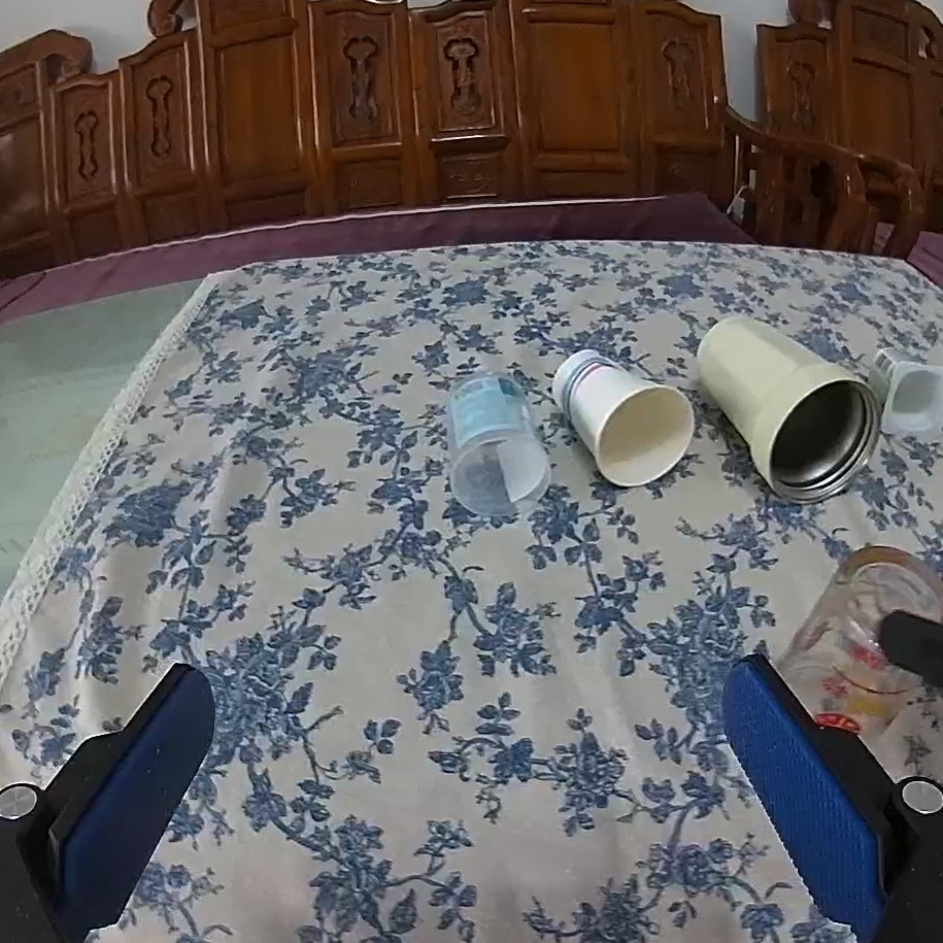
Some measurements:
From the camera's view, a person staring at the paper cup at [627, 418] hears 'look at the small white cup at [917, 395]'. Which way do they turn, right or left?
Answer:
right
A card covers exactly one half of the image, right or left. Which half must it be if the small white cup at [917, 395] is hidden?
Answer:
right
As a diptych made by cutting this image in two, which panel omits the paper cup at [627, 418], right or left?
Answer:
left
